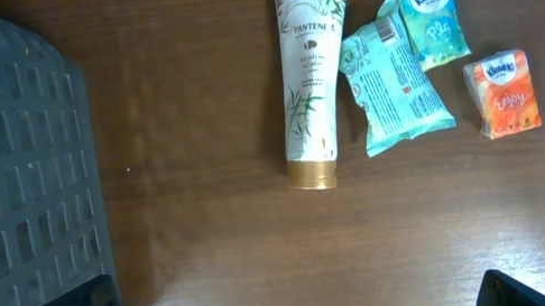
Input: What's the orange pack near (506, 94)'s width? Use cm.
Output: 5.4 cm
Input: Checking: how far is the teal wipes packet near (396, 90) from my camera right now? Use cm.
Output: 32.6 cm
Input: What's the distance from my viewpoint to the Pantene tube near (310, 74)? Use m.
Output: 0.321 m
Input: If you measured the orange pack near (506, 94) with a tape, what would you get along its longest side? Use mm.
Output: 76 mm
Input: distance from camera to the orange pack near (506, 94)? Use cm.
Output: 33.8 cm
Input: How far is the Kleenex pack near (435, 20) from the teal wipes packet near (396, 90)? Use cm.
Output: 7.1 cm
